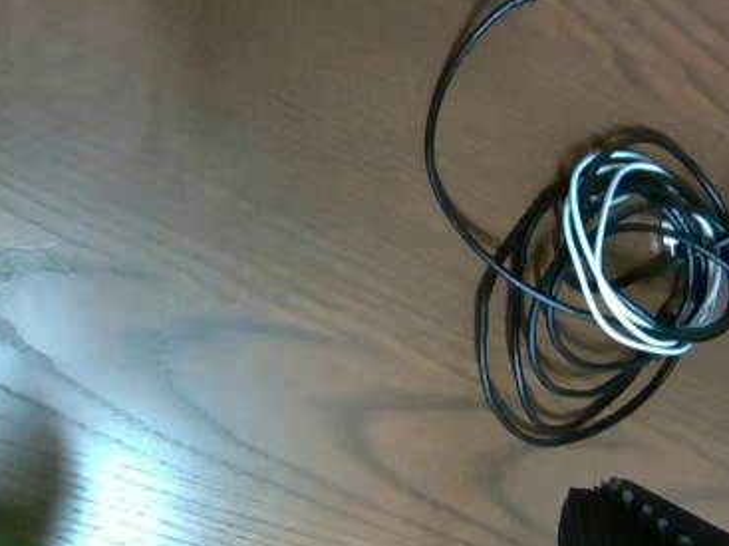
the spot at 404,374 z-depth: 35.4 cm.
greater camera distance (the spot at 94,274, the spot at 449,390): The spot at 449,390.
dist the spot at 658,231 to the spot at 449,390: 14.2 cm.
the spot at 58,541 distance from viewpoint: 31.2 cm.
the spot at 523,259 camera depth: 35.9 cm.
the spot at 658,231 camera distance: 37.5 cm.
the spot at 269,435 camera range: 33.6 cm.
